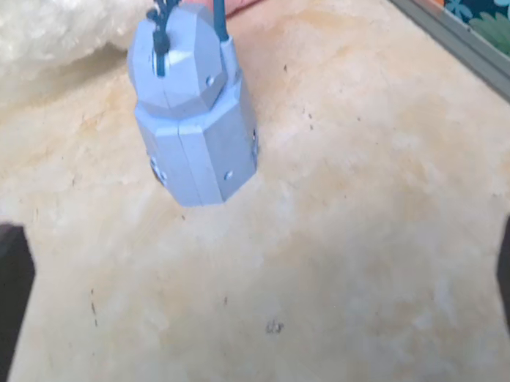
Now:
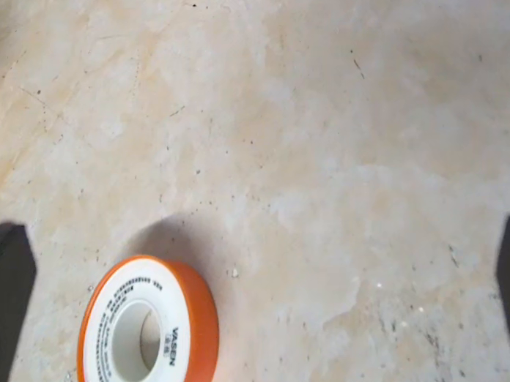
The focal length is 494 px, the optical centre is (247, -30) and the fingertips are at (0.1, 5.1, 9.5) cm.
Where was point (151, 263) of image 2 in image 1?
out of view
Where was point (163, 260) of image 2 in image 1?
out of view
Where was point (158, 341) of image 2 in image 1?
out of view
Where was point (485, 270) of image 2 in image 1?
out of view
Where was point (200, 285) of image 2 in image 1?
out of view
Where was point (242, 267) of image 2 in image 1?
out of view
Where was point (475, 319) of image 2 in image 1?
out of view
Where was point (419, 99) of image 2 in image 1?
[152, 352]
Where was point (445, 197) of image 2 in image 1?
out of view
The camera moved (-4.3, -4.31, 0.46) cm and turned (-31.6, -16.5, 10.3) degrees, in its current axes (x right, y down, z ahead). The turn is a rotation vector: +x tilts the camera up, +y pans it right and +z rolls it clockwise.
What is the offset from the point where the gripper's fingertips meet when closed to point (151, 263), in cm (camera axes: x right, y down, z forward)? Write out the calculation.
Same point in image 1: out of view, so can't triangulate
Depth ≈ 25.7 cm
Right of the camera ≈ -5.0 cm
Down from the camera ≈ 14.3 cm
Offset = (right, down, depth) − fingertips = (-5.0, 14.3, 25.7) − (0.1, 5.1, 9.5) = (-5.1, 9.2, 16.2) cm
Between the fingers? no
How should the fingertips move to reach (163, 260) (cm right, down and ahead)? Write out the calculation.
Same point in image 1: out of view, so can't triangulate
Depth ≈ 25.6 cm
Right of the camera ≈ -4.4 cm
Down from the camera ≈ 14.1 cm
Offset = (right, down, depth) − fingertips = (-4.4, 14.1, 25.6) − (0.1, 5.1, 9.5) = (-4.5, 9.0, 16.1) cm
Between the fingers? no
